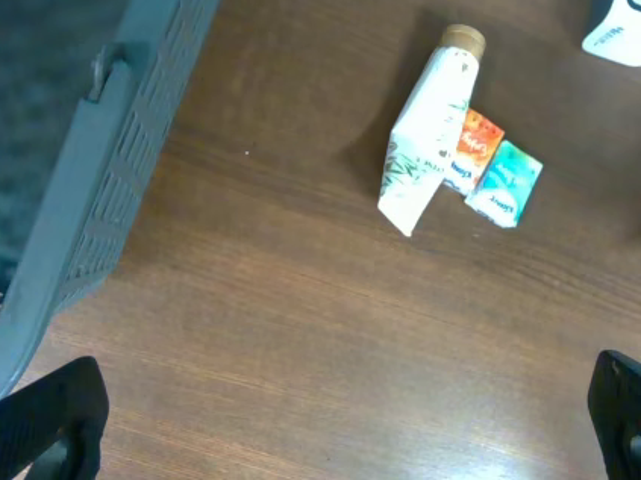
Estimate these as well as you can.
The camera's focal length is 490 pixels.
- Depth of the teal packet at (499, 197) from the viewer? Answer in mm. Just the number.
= 488
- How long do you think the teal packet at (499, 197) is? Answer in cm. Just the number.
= 7.7
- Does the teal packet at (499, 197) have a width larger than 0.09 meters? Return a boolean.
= false
